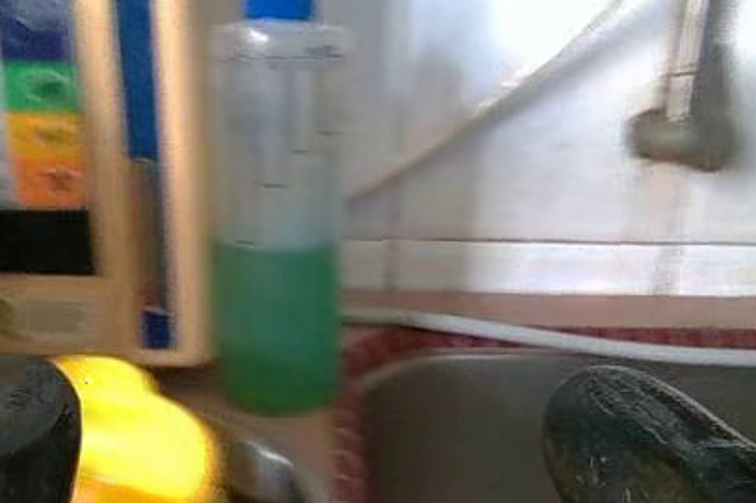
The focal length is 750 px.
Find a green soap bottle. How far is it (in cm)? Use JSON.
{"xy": [281, 227], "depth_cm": 32.6}
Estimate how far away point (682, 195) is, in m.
0.494
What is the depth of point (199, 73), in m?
0.312
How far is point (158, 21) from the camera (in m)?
0.301
